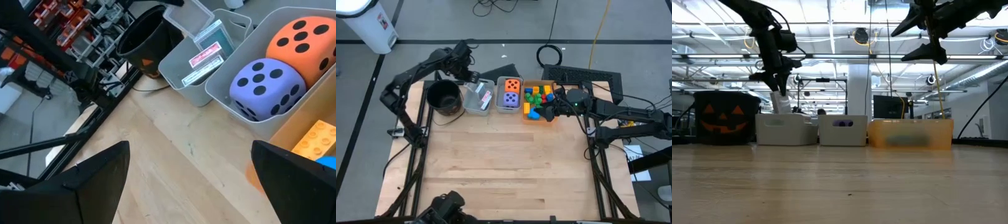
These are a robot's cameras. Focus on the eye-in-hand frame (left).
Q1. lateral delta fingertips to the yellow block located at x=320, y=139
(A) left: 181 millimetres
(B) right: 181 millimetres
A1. B

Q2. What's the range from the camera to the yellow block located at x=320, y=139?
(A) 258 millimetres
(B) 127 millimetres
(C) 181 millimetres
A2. A

